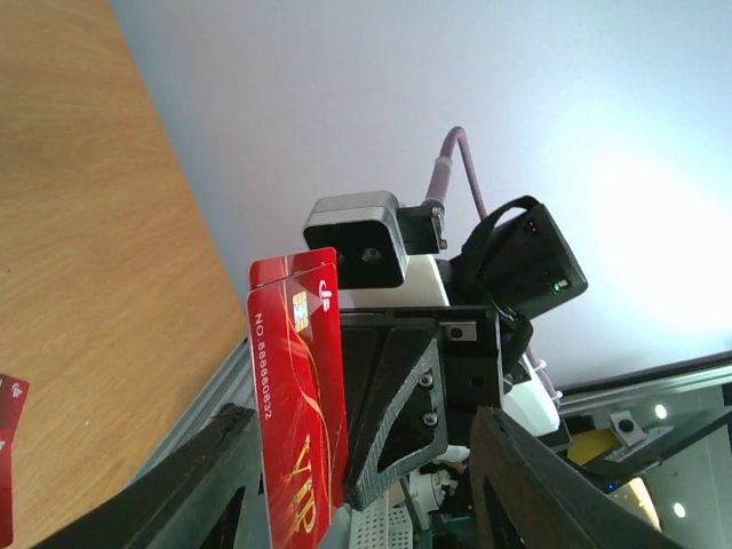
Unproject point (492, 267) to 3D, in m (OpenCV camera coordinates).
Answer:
(0.082, -0.003, 0.281)

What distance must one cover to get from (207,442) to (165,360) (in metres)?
0.54

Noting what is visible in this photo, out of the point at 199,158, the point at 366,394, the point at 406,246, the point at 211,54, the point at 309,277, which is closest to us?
the point at 309,277

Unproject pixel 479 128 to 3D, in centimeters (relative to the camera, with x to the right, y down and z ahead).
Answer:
(18.2, -22.0, 69.1)

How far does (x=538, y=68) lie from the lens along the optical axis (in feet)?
2.14

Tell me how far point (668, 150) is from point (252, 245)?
2.231ft

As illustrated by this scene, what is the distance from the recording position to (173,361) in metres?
0.57

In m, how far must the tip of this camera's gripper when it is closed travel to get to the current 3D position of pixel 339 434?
0.06

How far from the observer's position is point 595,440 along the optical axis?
0.81 m

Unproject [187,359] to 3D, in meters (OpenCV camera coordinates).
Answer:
(-0.235, 0.119, 0.599)

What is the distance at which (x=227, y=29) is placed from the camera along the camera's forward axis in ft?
2.25

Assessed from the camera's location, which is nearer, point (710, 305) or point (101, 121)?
point (101, 121)

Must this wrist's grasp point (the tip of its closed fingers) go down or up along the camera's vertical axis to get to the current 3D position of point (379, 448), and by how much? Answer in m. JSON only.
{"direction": "down", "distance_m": 0.034}

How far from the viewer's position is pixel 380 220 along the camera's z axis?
18.9 centimetres

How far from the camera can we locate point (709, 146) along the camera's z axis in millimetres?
659

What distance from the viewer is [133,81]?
65.9cm

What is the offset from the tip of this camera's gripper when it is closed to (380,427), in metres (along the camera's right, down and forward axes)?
(0.006, 0.026, 0.077)

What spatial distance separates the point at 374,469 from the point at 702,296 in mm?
794

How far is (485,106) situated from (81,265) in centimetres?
58.3

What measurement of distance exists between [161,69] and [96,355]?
0.48m

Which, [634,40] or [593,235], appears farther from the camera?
[593,235]

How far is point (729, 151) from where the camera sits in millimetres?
659

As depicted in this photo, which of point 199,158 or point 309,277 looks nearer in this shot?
point 309,277

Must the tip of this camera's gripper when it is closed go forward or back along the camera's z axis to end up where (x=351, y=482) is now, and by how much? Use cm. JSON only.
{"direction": "forward", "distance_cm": 6.3}

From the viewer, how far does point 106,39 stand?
0.63m

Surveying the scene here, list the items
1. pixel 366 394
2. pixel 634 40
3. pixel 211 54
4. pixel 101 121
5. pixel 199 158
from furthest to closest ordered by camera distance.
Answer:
pixel 199 158 → pixel 211 54 → pixel 634 40 → pixel 101 121 → pixel 366 394

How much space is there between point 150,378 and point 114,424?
75 millimetres
